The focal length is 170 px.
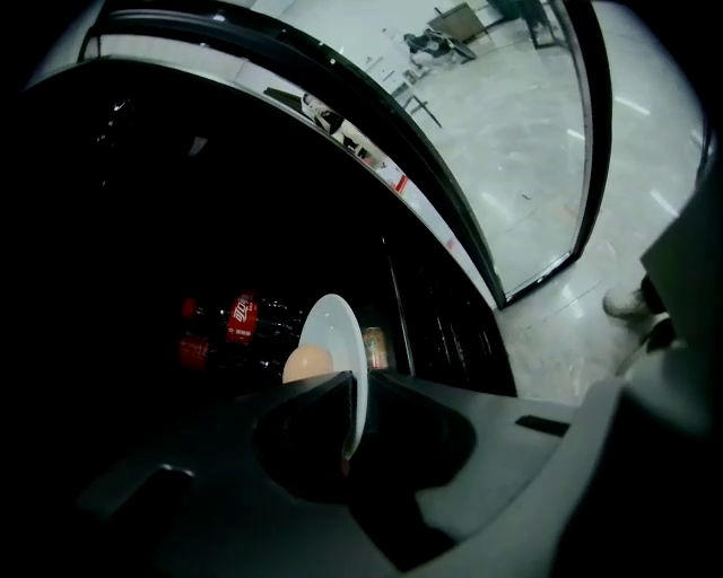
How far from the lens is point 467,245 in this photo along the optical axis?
22.4 centimetres

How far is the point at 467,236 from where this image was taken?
0.21 m

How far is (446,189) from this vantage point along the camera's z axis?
0.15 meters
